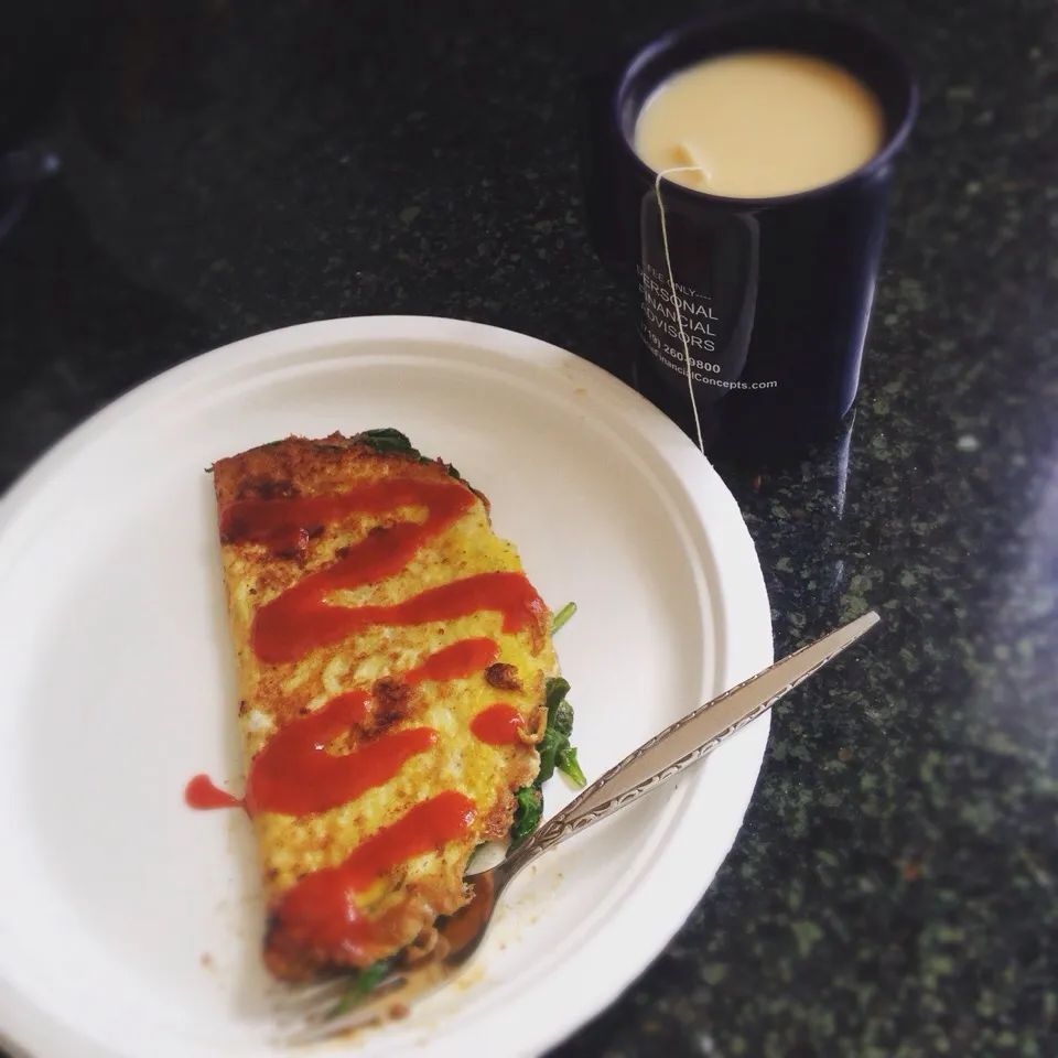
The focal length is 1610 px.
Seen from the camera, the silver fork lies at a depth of 16.2 in.
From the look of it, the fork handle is 16.3 in from the camera.
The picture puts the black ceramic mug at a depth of 16.2 in.
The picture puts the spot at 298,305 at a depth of 22.1 in.
